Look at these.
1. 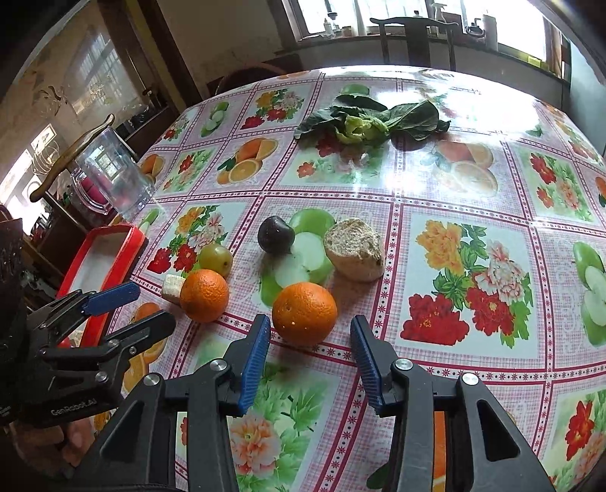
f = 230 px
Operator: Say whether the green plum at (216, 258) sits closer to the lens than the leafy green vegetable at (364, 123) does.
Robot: yep
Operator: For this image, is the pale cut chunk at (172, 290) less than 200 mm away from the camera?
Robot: yep
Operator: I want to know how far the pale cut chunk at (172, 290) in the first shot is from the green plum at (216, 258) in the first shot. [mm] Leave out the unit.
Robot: 43
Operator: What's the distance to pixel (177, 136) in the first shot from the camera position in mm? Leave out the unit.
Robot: 354
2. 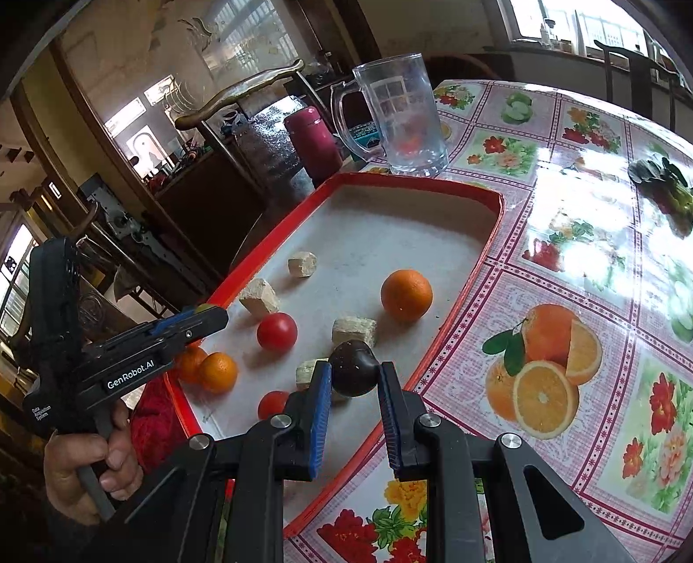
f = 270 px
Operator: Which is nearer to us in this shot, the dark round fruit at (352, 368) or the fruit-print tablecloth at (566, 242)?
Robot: dark round fruit
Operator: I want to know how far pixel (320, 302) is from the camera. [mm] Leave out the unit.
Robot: 230
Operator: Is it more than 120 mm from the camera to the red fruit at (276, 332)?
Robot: yep
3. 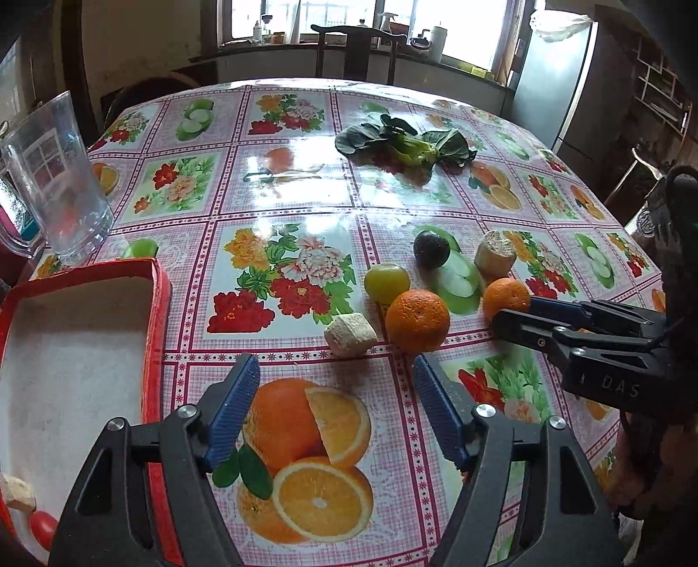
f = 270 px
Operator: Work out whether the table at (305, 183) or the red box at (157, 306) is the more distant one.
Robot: table
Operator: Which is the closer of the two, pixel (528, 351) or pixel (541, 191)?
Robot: pixel (528, 351)
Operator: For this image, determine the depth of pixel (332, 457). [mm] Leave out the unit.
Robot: 112
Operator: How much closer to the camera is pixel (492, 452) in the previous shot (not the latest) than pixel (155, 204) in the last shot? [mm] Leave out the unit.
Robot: 153
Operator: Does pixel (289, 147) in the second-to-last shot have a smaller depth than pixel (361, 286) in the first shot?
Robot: nope
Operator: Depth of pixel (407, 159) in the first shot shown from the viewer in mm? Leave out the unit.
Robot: 194
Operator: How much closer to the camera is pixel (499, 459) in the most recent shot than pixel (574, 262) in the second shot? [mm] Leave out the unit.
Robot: 112
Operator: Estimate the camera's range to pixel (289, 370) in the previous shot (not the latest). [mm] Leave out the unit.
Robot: 197
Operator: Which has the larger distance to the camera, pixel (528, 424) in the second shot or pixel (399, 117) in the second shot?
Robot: pixel (399, 117) in the second shot
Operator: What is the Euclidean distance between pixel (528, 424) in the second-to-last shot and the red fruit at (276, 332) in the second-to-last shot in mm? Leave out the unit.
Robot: 180
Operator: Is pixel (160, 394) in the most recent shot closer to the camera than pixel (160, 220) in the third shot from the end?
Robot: yep
